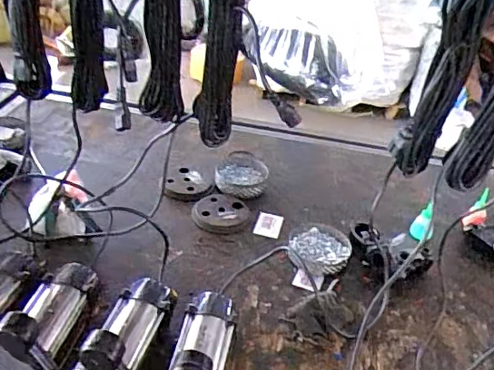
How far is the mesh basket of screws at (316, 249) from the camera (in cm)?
111.5
